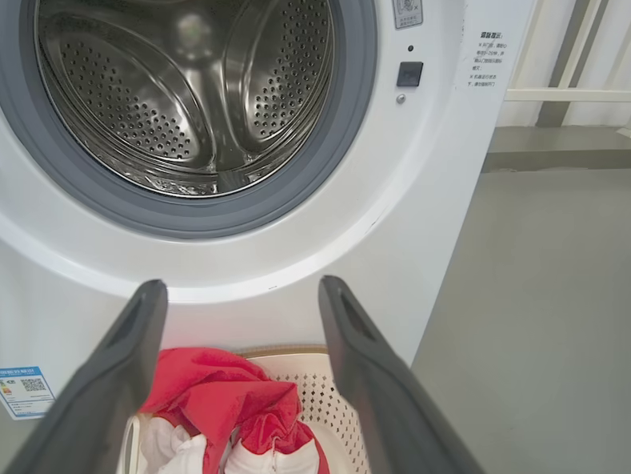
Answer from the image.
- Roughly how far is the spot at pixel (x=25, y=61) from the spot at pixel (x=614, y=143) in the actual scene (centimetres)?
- 189.7 cm
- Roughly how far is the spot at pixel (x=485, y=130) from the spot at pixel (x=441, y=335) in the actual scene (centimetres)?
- 48.7 cm
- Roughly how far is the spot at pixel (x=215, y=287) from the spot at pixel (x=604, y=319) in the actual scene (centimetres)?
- 88.7 cm
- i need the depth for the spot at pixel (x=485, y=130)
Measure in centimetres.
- 41.8 cm
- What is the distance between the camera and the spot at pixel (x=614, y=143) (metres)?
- 1.601 m
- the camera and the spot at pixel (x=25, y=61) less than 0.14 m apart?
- No
